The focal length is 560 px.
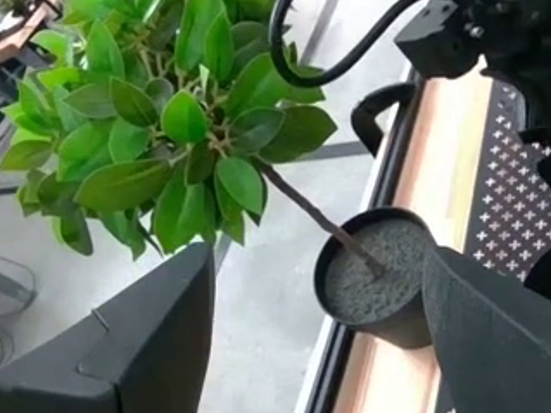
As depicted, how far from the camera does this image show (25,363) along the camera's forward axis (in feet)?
0.205

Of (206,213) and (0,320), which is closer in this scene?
(206,213)

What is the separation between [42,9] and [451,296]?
3570 mm

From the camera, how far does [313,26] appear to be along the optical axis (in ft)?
9.431

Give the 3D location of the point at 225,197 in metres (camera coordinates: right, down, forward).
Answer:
(-0.025, -0.005, 0.284)

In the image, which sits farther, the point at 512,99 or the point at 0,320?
the point at 0,320

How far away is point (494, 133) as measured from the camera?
45.4 cm

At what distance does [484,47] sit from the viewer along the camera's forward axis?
1.007 feet

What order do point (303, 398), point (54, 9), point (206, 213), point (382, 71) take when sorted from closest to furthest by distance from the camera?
point (206, 213) < point (303, 398) < point (382, 71) < point (54, 9)

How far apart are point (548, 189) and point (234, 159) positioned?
24.7 cm

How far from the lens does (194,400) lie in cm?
9.2

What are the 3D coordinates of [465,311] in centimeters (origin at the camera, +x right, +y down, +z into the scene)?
(3.0, 1.7, 8.9)

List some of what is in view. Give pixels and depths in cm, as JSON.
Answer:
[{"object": "round pot", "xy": [373, 284], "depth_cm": 51.3}]

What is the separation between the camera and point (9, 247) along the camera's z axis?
3.498m

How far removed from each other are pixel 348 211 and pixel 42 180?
167.5 cm

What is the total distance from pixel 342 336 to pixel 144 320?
52.9cm

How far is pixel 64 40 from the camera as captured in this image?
1.153 ft

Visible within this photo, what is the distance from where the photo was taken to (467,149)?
644 mm
